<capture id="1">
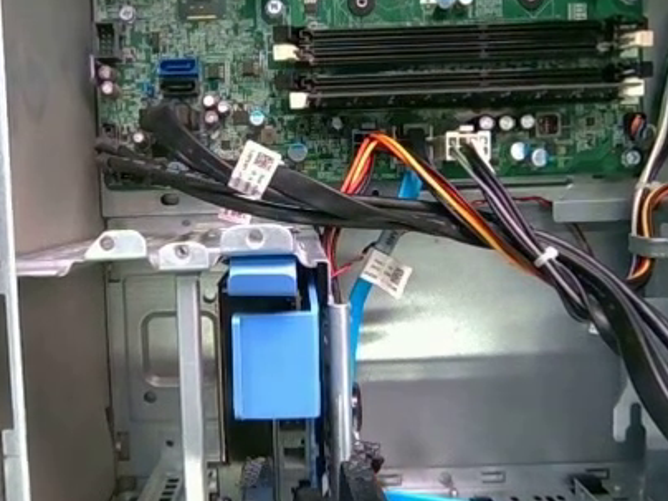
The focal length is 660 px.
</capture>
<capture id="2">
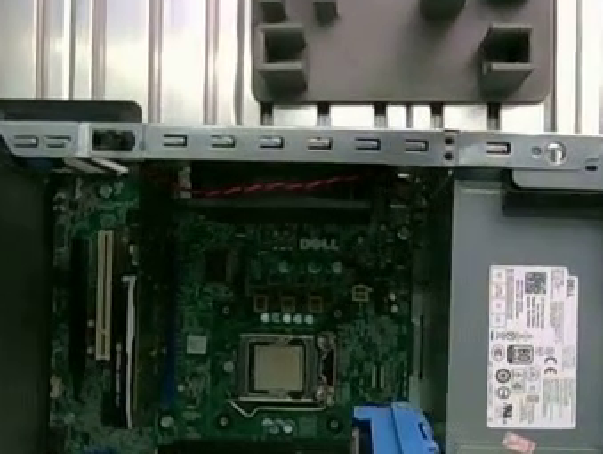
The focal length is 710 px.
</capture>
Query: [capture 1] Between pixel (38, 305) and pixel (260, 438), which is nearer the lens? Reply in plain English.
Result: Pixel (260, 438) is nearer the lens.
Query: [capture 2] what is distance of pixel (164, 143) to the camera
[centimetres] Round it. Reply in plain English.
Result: About 33 centimeters.
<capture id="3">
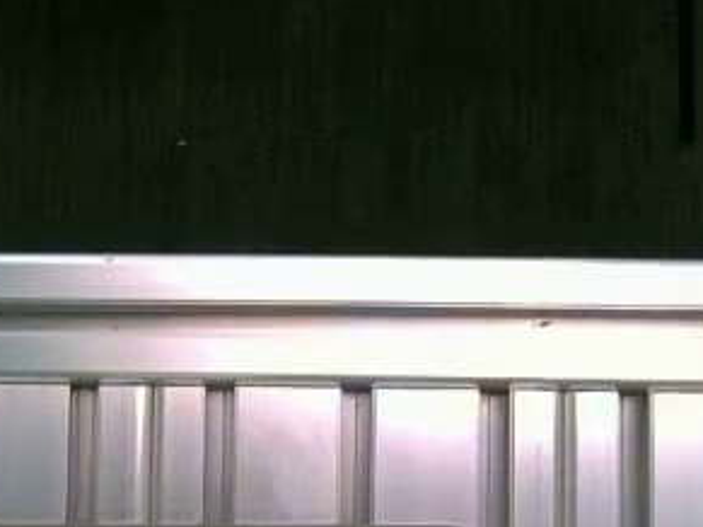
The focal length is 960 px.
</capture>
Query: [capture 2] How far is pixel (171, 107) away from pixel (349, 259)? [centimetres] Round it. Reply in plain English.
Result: Roughly 16 centimeters in a straight line.
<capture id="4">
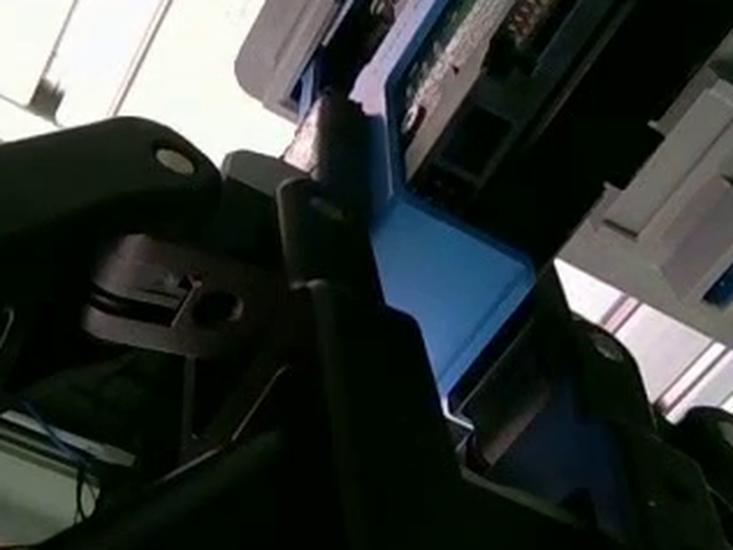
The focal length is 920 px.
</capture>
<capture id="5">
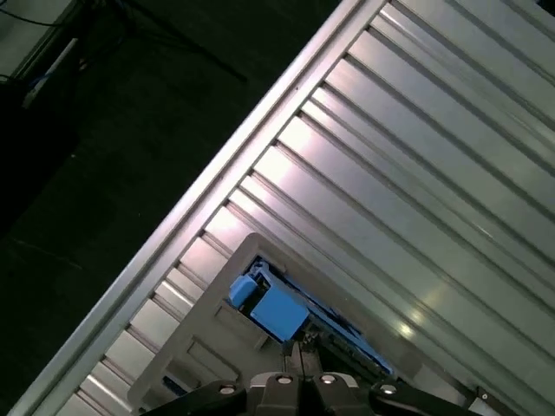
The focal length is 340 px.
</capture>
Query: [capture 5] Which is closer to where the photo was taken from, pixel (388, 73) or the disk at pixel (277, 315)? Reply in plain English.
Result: The disk at pixel (277, 315).
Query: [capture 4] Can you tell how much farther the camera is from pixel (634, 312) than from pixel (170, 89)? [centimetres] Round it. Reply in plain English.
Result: 4 centimeters farther.
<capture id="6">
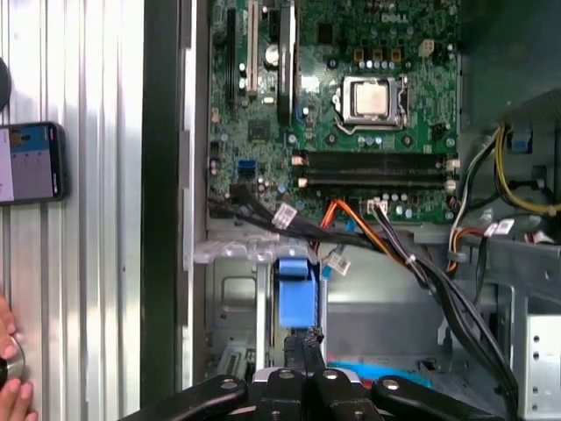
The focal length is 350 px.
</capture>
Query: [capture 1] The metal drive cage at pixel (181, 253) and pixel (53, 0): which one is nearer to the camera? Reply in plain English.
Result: The metal drive cage at pixel (181, 253) is closer.
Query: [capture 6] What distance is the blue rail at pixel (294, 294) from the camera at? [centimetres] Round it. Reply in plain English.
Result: The camera is 20 centimeters from the blue rail at pixel (294, 294).
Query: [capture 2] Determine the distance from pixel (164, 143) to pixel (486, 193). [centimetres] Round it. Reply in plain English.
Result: It comes to 15 centimeters.
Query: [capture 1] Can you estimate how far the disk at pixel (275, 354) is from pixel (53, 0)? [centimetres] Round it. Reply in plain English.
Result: Looks like 16 centimeters.
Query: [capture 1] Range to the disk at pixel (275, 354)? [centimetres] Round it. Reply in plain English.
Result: The disk at pixel (275, 354) sits about 16 centimeters away.
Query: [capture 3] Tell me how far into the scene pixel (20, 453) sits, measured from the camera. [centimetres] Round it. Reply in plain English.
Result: The camera is 26 centimeters from pixel (20, 453).
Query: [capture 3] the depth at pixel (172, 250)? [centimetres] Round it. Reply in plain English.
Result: Estimated at 103 centimeters.
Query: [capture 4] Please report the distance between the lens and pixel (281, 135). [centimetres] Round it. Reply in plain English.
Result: 28 centimeters.
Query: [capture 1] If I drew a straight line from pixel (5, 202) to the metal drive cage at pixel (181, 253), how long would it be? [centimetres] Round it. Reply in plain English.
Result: Close to 4 centimeters.
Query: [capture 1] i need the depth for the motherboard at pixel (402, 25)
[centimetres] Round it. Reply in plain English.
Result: It's roughly 29 centimeters from the lens.
